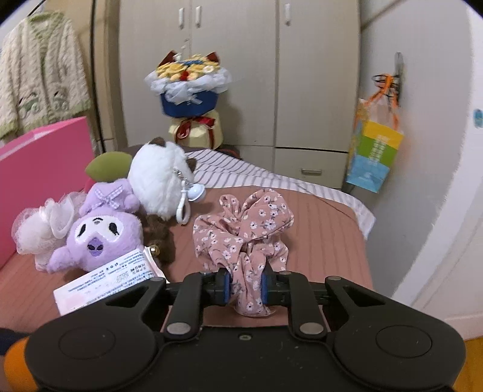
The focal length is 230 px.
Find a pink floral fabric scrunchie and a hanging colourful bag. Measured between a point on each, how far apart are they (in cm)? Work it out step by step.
Pink floral fabric scrunchie: at (241, 232), depth ≈ 13.8 cm
Hanging colourful bag: at (374, 151), depth ≈ 49.4 cm
Difference across the image ≈ 37.9 cm
Depth difference = 49.4 - 13.8 = 35.6 cm
Total distance = √(difference across the image² + depth difference²) = √(37.9² + 35.6²) = 52.0 cm
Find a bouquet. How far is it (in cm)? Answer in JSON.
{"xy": [187, 87], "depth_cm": 58.2}
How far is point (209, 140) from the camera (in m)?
0.750
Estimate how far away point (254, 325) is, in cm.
13.0
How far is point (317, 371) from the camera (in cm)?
4.1
